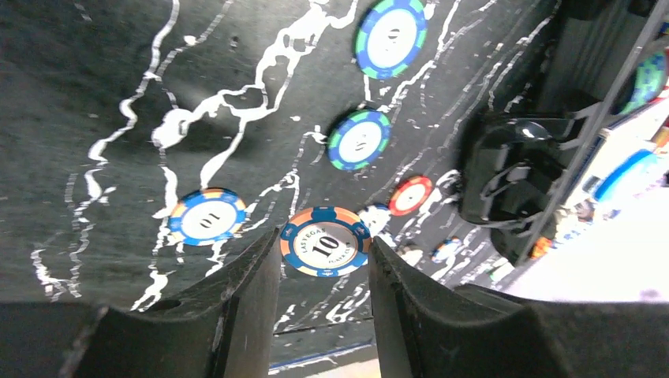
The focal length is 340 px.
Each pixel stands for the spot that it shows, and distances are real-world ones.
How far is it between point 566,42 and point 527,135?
5.9 centimetres

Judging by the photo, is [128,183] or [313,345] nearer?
[128,183]

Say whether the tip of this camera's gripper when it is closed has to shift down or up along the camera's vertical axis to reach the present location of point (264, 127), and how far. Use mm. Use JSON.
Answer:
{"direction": "up", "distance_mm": 49}

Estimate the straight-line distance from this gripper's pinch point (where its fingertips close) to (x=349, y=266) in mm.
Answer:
20

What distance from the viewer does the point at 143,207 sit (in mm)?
163

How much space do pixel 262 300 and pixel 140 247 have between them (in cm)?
12.2

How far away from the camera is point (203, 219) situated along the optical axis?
0.18m

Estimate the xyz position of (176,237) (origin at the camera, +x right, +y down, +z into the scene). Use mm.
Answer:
(-81, 24, 182)

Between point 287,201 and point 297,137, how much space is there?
4.7cm

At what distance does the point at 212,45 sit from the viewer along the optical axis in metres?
0.13

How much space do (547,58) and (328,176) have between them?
0.17m

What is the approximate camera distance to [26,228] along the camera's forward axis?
14.2 centimetres

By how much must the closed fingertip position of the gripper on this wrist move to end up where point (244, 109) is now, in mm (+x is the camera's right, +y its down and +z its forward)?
(-35, -55, 4)

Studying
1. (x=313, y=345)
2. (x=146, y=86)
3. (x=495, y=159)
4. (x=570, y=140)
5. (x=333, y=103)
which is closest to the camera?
(x=146, y=86)

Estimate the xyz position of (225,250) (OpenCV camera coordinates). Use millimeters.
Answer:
(-64, 36, 213)

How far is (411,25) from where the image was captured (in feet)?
0.53

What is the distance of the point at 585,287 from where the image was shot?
0.66 meters

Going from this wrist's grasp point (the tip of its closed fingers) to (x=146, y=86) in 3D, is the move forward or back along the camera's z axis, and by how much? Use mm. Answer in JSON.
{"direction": "back", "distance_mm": 22}

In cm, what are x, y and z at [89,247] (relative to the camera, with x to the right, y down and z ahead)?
(-11.6, 2.7, 16.3)

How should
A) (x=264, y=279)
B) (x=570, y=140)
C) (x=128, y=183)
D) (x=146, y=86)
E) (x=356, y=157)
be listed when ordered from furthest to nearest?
1. (x=570, y=140)
2. (x=356, y=157)
3. (x=128, y=183)
4. (x=146, y=86)
5. (x=264, y=279)

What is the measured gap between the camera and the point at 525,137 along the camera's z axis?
230 mm

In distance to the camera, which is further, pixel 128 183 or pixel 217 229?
pixel 217 229

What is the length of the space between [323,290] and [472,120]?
0.19 metres

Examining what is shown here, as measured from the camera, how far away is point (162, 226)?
176 millimetres

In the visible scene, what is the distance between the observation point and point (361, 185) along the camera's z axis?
0.23 metres

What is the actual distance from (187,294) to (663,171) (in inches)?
17.67

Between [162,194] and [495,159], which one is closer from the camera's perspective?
[162,194]
